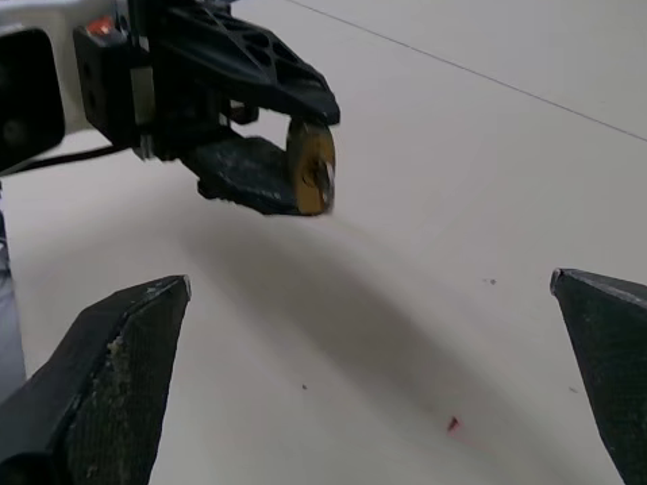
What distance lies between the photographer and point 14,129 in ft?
0.550

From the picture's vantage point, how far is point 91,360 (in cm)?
6.6

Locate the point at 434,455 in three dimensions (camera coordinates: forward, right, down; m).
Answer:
(0.197, 0.041, 0.079)

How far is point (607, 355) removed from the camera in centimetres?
8.4

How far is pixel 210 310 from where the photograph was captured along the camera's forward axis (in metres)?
0.276

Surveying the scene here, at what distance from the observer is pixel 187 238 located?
0.324 metres

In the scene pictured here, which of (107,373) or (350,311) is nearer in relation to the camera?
(107,373)

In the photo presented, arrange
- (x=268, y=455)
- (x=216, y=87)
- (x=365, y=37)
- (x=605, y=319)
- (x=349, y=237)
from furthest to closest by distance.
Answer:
(x=365, y=37)
(x=349, y=237)
(x=268, y=455)
(x=216, y=87)
(x=605, y=319)

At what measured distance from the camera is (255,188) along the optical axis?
17.2cm

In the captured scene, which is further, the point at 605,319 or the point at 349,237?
the point at 349,237

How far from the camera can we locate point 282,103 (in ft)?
0.502

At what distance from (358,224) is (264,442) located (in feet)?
0.437

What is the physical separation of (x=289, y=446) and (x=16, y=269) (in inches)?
9.12

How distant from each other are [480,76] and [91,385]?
38.7 cm

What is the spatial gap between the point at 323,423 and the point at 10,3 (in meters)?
0.191

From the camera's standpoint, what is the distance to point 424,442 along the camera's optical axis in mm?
202

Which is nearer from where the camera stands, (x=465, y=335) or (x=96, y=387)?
(x=96, y=387)

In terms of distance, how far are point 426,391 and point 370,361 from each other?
2.8 centimetres

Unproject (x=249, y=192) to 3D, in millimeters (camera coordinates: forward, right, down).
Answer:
(173, -24, -16)

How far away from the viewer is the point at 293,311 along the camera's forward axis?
0.868ft

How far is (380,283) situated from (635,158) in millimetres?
162

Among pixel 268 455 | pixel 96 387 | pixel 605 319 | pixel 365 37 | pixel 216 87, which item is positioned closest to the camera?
pixel 96 387

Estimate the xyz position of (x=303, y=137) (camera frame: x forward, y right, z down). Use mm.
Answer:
(155, -6, -31)
